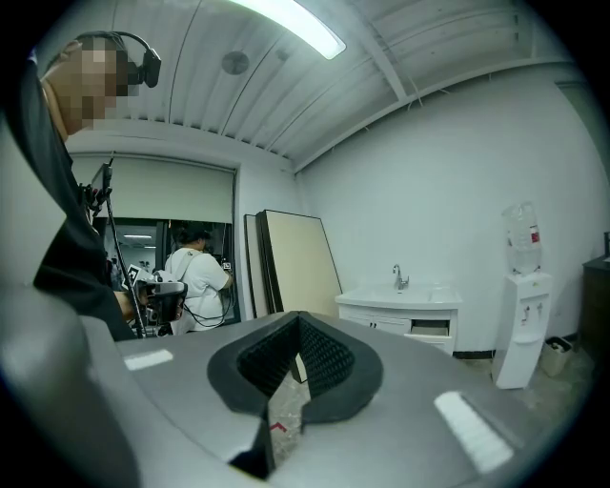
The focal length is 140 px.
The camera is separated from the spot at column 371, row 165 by 5.2 feet.
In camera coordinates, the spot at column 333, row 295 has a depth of 5.7 feet.
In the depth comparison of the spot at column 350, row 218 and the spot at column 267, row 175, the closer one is the spot at column 350, row 218.
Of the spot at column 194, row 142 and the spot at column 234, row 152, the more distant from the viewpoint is the spot at column 234, row 152.
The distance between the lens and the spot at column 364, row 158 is 5.4 feet.
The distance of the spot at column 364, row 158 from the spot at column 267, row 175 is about 4.8 feet.
